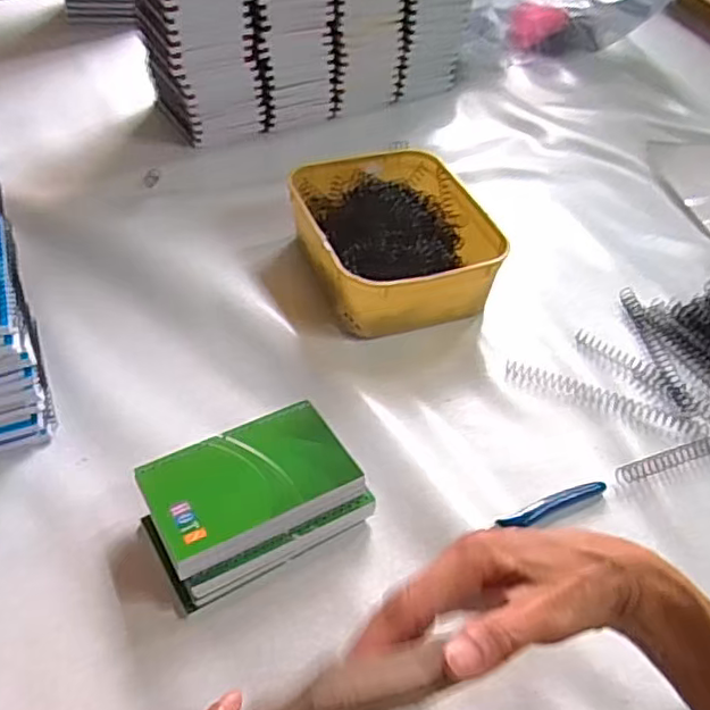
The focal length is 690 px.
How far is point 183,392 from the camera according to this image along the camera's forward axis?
1.813ft

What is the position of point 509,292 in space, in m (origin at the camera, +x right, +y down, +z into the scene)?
(0.150, -0.061, 0.671)

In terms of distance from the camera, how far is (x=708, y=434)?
0.540 meters

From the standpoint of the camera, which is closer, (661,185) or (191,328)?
(191,328)

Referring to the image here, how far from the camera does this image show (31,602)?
41.3 centimetres

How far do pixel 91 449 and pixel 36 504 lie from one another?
0.057m

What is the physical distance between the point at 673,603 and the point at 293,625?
0.219 m

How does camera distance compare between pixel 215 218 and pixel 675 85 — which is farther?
pixel 675 85

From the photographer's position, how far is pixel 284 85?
0.828 meters

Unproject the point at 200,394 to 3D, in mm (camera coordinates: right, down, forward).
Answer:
(-125, 32, 552)

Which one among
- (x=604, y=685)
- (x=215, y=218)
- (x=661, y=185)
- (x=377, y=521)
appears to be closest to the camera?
(x=604, y=685)

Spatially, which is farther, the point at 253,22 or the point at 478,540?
the point at 253,22

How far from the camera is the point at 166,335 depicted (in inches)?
23.33

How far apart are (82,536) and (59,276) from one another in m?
0.285

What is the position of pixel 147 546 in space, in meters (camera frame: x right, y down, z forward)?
(-0.137, 0.127, 0.446)

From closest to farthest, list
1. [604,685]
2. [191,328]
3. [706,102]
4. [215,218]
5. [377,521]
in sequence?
[604,685] → [377,521] → [191,328] → [215,218] → [706,102]

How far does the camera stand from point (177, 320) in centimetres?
60.6

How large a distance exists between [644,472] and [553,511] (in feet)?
0.272

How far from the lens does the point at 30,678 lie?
384 mm

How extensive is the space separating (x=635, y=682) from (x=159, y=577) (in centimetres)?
29.5

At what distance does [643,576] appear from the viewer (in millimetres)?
308

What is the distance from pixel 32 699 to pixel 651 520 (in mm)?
414

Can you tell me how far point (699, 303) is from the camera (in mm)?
647
